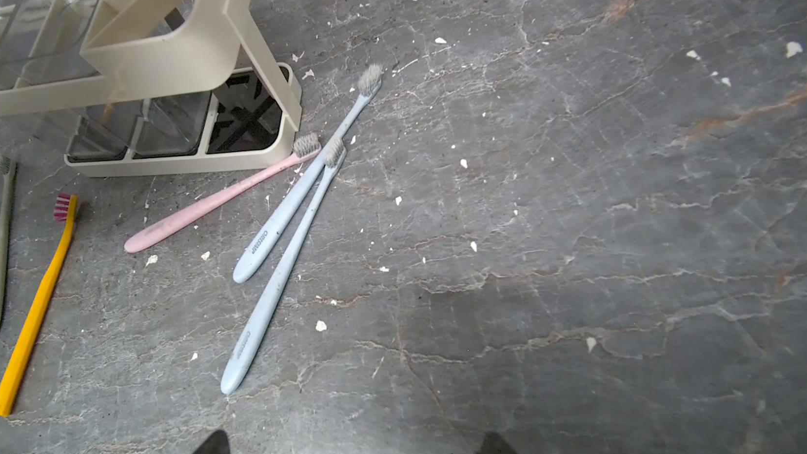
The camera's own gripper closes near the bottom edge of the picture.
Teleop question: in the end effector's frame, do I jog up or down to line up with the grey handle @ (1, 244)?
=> Down
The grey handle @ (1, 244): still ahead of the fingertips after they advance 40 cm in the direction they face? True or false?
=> False
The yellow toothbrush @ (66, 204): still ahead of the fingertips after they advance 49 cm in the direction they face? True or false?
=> False
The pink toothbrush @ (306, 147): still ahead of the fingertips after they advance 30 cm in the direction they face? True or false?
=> False
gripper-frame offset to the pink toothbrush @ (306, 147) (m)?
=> 0.042 m left, then 0.047 m up, then 0.195 m forward
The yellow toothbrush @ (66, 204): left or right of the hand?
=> Left
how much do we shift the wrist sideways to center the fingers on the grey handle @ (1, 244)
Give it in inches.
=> 13.7 in left
